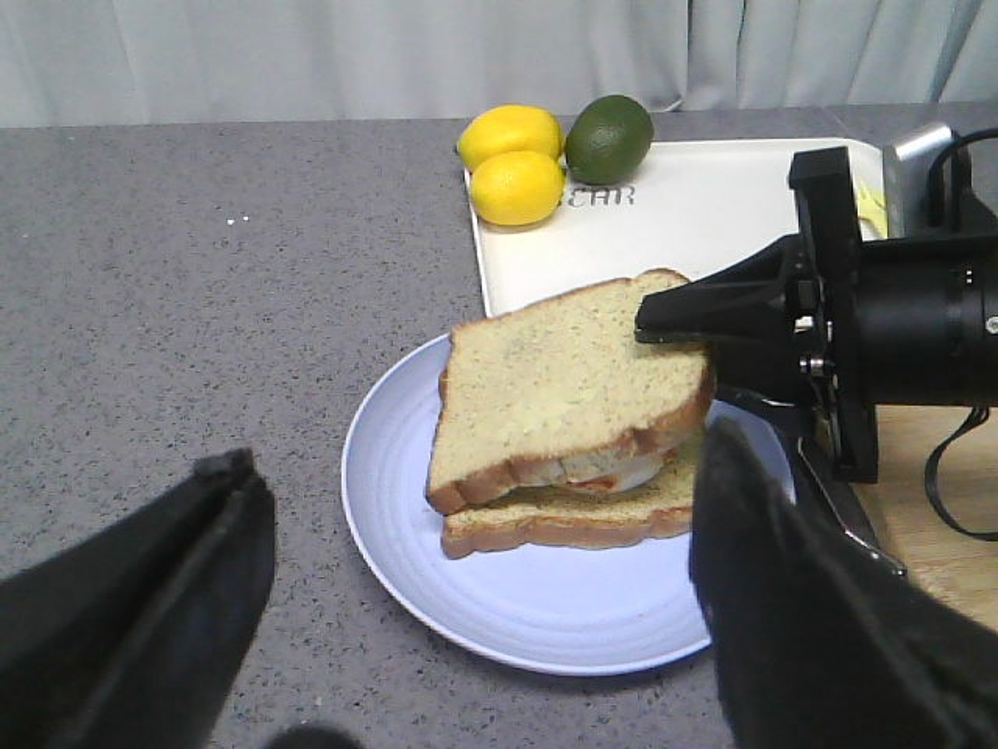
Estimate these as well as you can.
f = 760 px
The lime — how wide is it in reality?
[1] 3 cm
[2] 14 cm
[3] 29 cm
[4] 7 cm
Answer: [4]
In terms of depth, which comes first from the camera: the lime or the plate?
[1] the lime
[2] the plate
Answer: [2]
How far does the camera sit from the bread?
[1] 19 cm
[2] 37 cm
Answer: [2]
